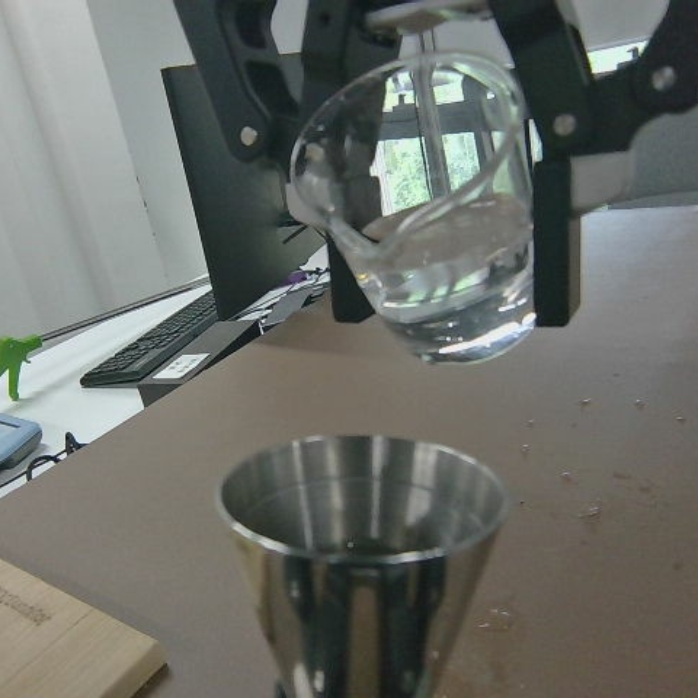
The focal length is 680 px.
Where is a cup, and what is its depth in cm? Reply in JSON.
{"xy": [410, 163], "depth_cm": 14.0}
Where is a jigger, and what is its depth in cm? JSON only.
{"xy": [365, 534], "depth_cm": 20.1}
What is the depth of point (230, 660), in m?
0.391
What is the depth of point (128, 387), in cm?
110.5
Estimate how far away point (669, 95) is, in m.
0.128
